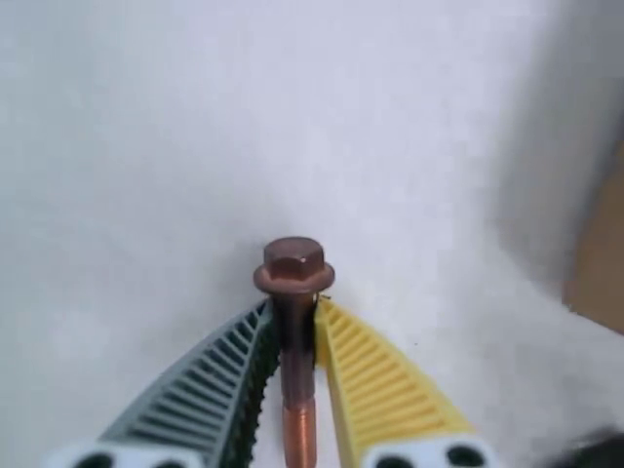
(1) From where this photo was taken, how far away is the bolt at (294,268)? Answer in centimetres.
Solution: 10.5 centimetres
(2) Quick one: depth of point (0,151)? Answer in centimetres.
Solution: 13.0 centimetres
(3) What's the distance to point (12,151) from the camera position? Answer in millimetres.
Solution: 130 millimetres
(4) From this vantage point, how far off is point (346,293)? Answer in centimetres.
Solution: 13.5 centimetres
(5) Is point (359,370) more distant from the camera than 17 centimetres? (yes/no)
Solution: no
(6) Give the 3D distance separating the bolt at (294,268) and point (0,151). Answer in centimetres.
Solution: 9.7 centimetres
